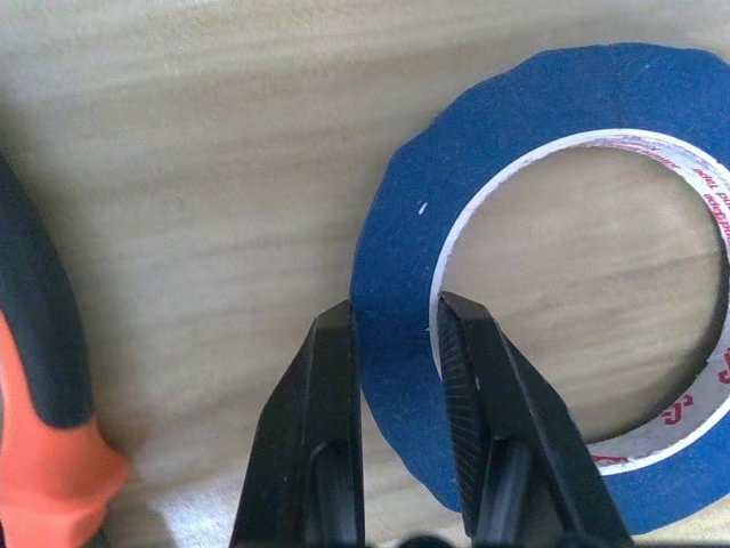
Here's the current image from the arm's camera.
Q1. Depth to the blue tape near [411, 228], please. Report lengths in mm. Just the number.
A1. 96

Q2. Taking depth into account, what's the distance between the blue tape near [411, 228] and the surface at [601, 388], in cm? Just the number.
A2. 7.3

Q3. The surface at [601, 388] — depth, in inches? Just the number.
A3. 4.7

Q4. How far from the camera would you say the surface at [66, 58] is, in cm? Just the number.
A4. 9.5

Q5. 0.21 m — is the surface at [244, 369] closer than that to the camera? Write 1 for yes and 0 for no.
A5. 1

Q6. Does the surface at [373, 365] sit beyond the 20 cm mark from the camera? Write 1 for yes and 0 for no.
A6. 0

